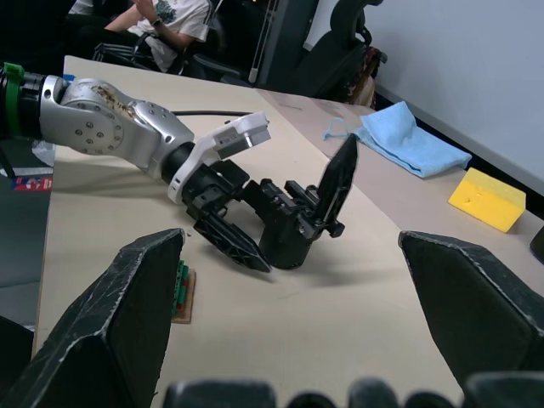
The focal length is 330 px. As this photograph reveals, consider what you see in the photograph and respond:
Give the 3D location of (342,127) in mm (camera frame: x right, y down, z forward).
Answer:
(163, -176, 747)

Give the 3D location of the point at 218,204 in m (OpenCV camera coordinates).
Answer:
(-0.045, 0.000, 0.289)

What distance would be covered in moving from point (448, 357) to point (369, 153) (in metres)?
0.615

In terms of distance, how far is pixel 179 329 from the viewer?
22.6 centimetres

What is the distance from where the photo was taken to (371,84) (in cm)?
103.1

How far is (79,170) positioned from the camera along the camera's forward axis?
0.345m

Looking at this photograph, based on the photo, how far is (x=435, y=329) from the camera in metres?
0.086

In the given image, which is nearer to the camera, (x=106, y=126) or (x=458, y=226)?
(x=106, y=126)

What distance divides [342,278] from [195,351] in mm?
156

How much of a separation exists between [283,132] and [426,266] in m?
0.547

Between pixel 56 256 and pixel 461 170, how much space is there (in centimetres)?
78.4

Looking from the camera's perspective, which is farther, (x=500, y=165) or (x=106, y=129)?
(x=500, y=165)

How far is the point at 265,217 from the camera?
296 millimetres

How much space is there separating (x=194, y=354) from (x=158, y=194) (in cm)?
18.5

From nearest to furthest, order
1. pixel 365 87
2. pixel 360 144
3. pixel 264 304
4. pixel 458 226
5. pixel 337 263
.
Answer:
pixel 264 304 → pixel 337 263 → pixel 458 226 → pixel 360 144 → pixel 365 87

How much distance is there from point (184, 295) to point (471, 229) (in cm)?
44.9

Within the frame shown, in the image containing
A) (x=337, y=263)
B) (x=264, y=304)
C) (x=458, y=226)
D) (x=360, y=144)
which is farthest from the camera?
(x=360, y=144)

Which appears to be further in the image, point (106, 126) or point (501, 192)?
point (501, 192)

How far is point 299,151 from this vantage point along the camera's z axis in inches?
21.84

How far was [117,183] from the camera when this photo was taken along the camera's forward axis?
0.345m

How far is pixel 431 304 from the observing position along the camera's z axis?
8.8 centimetres

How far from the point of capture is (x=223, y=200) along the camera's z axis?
0.292 metres

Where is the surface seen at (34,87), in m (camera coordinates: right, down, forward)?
(-0.193, -0.096, 0.268)
